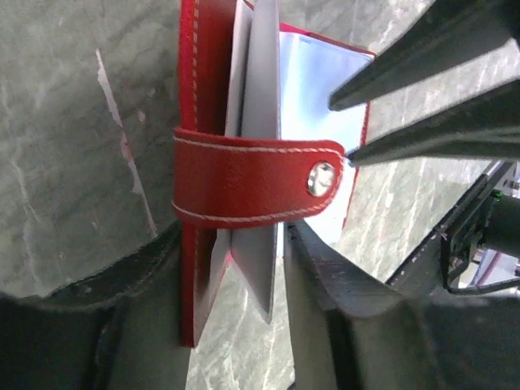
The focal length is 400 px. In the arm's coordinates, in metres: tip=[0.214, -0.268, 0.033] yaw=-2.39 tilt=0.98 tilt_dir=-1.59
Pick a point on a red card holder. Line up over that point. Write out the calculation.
Red card holder: pixel (240, 176)
Going straight down, the gripper lands at: (203, 201)
Offset right in the picture ~ -0.035 m (as if seen from straight overhead; perspective puts the point's pixel right of the landing spot)
Offset up in the picture ~ 0.029 m
Picture right, in the arm's axes = (cos(yaw), sin(yaw)) = (cos(-2.39), sin(-2.39)) = (-0.731, -0.683)
Picture up, in the arm's axes = (-sin(yaw), cos(yaw)) = (0.683, -0.731)
Move = offset right * picture right + offset up * picture up = -0.035 * (-0.731, -0.683) + 0.029 * (0.683, -0.731) = (0.045, 0.003) m
New position = tip + move = (0.214, -0.268) + (0.045, 0.003) = (0.259, -0.265) m
Length of the move = sqrt(0.045**2 + 0.003**2) = 0.045 m
Lined up already (within 0.02 m)? 0.045 >= 0.02, so no
